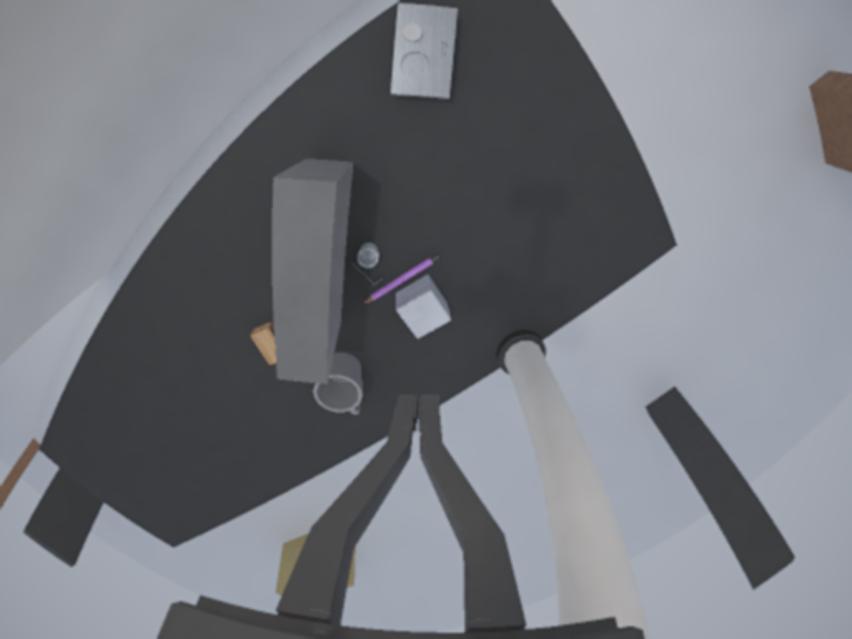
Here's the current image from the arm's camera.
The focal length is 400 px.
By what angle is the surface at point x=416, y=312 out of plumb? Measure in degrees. 89
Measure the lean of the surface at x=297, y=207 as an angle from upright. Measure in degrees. 90
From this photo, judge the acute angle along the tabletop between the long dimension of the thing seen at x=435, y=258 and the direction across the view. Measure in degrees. 33
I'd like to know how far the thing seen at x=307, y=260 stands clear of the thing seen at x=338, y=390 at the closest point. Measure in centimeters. 6
